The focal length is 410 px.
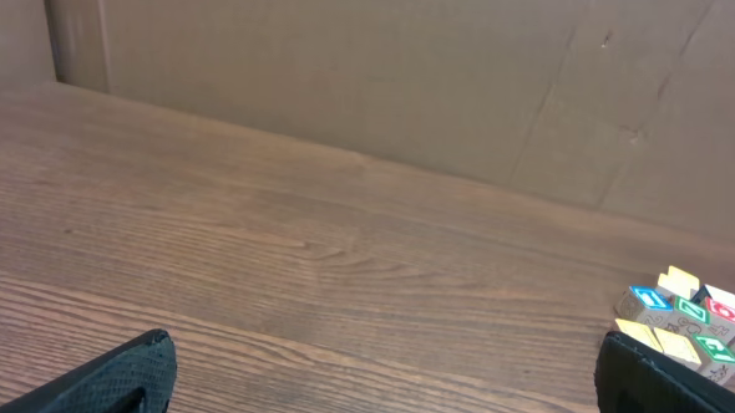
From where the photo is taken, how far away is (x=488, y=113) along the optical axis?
1.868 feet

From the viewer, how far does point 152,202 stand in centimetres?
41.0

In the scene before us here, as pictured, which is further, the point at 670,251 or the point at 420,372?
the point at 670,251

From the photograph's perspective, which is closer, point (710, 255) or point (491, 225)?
point (491, 225)

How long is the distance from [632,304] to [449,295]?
183 mm

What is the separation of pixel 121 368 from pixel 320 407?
209 millimetres

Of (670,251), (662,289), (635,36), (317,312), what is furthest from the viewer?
(670,251)

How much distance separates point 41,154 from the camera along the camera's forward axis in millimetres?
445

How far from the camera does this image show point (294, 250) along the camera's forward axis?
0.388m

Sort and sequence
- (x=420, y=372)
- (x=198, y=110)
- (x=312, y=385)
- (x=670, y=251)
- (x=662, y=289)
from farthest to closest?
(x=198, y=110) → (x=670, y=251) → (x=662, y=289) → (x=420, y=372) → (x=312, y=385)

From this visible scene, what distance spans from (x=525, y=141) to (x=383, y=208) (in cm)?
24.9

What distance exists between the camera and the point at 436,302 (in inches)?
14.23

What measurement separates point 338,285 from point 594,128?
440 millimetres

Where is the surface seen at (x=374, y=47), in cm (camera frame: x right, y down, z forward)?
(1.0, -21.6, 55.2)

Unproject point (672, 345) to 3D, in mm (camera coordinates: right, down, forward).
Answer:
(255, 116, 326)

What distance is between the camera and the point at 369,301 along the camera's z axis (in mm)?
347

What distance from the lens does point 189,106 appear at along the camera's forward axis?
2.086ft

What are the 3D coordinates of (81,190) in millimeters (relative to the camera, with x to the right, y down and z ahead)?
(-281, -15, 404)

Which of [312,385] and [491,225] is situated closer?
[312,385]

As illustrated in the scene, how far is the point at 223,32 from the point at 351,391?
1.688 ft

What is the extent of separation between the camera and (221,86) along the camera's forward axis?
0.612 meters

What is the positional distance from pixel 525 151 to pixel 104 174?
0.536 metres

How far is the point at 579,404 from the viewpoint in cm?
29.4
